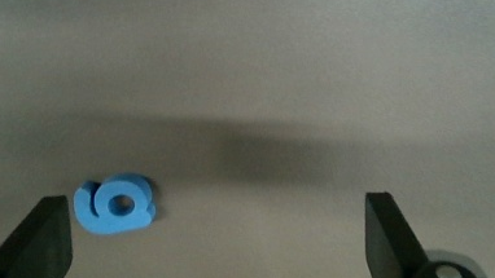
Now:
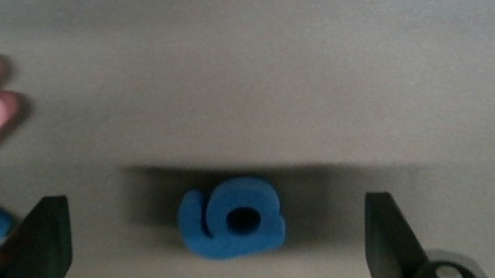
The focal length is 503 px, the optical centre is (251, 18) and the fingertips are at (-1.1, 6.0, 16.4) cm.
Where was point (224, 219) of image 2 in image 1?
[107, 203]
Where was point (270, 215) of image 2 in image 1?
[142, 201]
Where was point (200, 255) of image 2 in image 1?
[89, 229]
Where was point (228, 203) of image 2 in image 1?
[111, 192]
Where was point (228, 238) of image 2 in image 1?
[110, 217]
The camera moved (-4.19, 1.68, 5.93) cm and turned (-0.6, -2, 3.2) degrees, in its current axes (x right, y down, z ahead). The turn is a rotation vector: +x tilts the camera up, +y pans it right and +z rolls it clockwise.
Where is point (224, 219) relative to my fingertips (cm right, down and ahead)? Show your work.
Same point in image 1: (107, 203)
Lens distortion: small
Without the rotation = (107, 203) rotated by (0.6, 2, -3.2) degrees = (137, 203)
Parallax in x = 137 - 224 = -87 px
Pixels from centre = 137 - 251 = -114 px
Depth = (focal length * move right - pixels from centre * move ahead) / parallax = (503 * (-4.19) - (-114) * 5.93) / (-87) = (-2107.57 - (-676.02)) / (-87) = -1431.55 / (-87) = 16.5 cm
Right of the camera = (x - centre x) * depth / focal length = (224 - 251) * 16.5 / 503 = -0.9 cm
Down from the camera = (y - centre y) * depth / focal length = (219 - 18) * 16.5 / 503 = 6.6 cm
Offset = (right, down, depth) - fingertips = (-0.9, 6.6, 16.5) - (-1.1, 6.0, 16.4) = (0.2, 0.6, 0.1) cm
If I closed now, would that point be between the fingertips? yes
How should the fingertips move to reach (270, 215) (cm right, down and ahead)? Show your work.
Same point in image 1: (142, 201)
Lens distortion: small
Without the rotation = (142, 201) rotated by (0.6, 2, -3.2) degrees = (171, 199)
Parallax in x = 171 - 270 = -99 px
Pixels from centre = 171 - 251 = -80 px
Depth = (focal length * move right - pixels from centre * move ahead) / parallax = (503 * (-4.19) - (-80) * 5.93) / (-99) = (-2107.57 - (-474.4)) / (-99) = -1633.17 / (-99) = 16.5 cm
Right of the camera = (x - centre x) * depth / focal length = (270 - 251) * 16.5 / 503 = 0.6 cm
Down from the camera = (y - centre y) * depth / focal length = (215 - 18) * 16.5 / 503 = 6.5 cm
Offset = (right, down, depth) - fingertips = (0.6, 6.5, 16.5) - (-1.1, 6.0, 16.4) = (1.7, 0.5, 0.1) cm
If I closed now, would that point be between the fingertips? yes
